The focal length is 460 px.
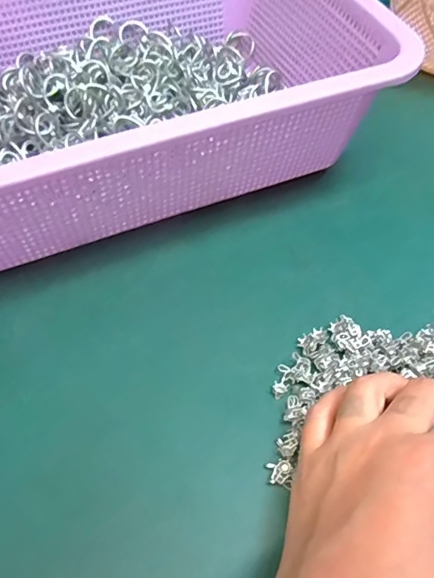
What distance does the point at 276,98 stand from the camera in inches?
9.21

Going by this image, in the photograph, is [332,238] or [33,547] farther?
[332,238]

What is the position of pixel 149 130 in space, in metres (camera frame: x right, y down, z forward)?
(-0.030, -0.067, 0.219)

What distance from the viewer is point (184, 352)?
9.53 inches

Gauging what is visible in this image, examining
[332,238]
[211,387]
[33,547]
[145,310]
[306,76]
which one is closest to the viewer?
[33,547]

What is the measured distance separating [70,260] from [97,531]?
154 millimetres

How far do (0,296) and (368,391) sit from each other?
204 millimetres

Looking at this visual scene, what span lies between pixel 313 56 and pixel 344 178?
84 mm

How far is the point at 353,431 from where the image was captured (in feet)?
0.56

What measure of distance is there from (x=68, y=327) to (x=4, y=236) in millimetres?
56

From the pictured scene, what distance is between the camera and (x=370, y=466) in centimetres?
15.1

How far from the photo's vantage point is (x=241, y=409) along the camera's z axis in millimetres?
222

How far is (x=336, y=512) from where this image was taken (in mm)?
147

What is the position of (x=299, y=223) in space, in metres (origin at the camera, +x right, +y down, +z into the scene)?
(0.053, -0.038, 0.307)

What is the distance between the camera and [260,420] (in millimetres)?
218

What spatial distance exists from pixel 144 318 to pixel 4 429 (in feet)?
0.30

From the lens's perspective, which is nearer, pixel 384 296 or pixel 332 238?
pixel 384 296

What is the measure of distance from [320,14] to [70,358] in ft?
0.89

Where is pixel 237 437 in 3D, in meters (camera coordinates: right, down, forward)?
(0.010, 0.074, 0.213)

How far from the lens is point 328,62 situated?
0.33 meters

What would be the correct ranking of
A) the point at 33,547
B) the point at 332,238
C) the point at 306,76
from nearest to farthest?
1. the point at 33,547
2. the point at 332,238
3. the point at 306,76

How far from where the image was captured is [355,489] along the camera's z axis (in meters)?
0.15

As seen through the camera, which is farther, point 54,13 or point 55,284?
point 54,13
